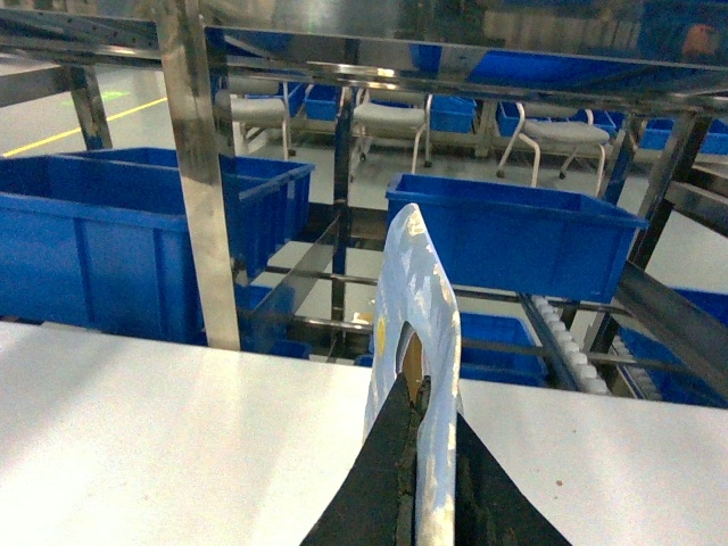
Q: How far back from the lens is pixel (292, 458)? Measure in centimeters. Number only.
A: 39.2
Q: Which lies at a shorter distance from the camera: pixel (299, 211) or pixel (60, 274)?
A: pixel (60, 274)
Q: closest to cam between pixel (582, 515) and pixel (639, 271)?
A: pixel (582, 515)
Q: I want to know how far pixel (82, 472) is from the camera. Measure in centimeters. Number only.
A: 36.9
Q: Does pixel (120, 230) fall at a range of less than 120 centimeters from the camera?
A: Yes
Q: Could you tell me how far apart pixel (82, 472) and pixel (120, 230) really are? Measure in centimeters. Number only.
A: 27.4
